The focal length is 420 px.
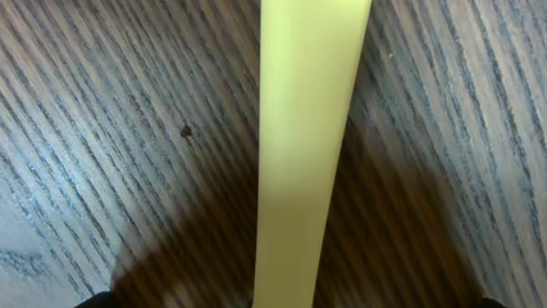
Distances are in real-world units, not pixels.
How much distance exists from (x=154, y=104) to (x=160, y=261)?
0.035 meters

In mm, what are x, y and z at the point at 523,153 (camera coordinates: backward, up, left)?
(-84, 0, -53)

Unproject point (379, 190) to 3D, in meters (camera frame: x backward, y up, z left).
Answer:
(-0.088, -0.008, -0.023)

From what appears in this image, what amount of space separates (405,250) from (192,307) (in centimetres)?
5.0

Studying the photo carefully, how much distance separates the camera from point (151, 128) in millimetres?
88

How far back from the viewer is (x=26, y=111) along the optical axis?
89mm

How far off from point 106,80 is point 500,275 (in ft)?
0.311

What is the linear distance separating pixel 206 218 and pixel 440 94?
0.056m

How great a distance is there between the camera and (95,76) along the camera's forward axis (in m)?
0.087

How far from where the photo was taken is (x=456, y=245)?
89 mm

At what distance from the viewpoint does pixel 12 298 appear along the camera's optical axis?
9.9cm

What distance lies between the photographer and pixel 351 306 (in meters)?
0.094

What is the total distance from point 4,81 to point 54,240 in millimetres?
35

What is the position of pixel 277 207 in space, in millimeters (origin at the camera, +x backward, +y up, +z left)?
(-81, -10, -1)

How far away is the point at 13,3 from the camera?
0.085 m

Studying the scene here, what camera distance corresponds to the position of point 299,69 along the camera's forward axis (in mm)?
75

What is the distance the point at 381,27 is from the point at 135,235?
0.068m

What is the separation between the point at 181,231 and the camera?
92 millimetres
